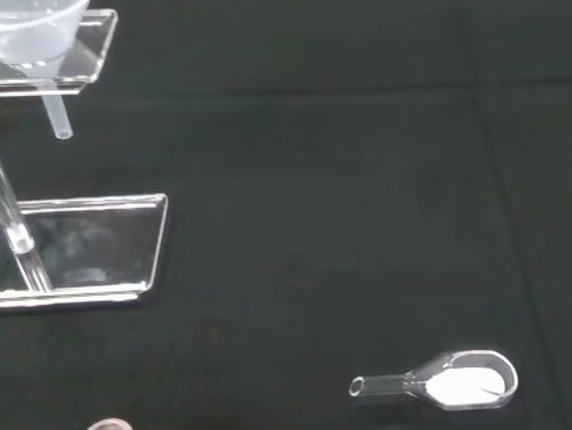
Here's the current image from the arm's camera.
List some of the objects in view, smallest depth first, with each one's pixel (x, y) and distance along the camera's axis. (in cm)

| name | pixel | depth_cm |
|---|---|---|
| clear glass tube | [395, 384] | 53.0 |
| clear plastic scoop | [468, 380] | 53.3 |

